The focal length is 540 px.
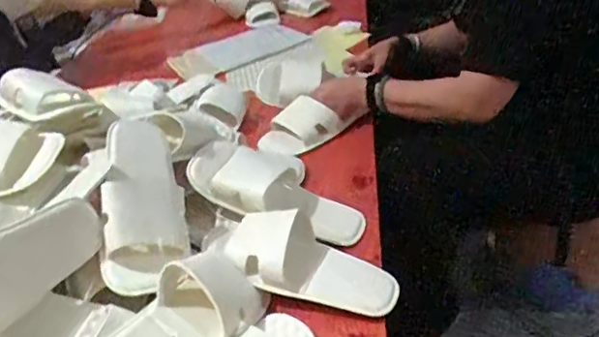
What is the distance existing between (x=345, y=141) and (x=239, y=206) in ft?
0.751

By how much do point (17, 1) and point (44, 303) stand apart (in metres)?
0.889

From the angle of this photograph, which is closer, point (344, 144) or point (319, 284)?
point (319, 284)

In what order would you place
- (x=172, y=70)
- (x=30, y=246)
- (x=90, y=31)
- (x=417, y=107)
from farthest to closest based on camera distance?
(x=90, y=31) → (x=172, y=70) → (x=417, y=107) → (x=30, y=246)

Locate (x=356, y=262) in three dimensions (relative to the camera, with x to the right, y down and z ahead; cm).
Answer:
(7.3, 12.1, 69.2)

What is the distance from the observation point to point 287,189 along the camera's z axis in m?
0.741

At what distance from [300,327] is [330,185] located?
301 millimetres

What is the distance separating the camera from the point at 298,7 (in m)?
1.306

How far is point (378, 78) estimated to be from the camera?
0.876 metres

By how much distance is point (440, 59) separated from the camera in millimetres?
1037

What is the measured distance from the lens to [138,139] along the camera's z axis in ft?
2.485

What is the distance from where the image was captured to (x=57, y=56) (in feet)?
4.774

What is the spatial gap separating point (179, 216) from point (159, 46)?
2.805 feet

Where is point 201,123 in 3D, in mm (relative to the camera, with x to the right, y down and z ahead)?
(-144, -66, 796)

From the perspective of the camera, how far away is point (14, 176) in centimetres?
69.2

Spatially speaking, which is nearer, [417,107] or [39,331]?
[39,331]

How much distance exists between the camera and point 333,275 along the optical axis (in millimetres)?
678

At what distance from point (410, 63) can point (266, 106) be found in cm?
31.2

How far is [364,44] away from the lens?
3.925ft

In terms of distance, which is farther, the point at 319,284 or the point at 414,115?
the point at 414,115

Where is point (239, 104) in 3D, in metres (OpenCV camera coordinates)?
(-0.113, -0.121, 1.013)

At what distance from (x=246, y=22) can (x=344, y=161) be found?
1.956 ft

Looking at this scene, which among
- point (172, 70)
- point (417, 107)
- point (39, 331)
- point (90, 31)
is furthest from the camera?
point (90, 31)
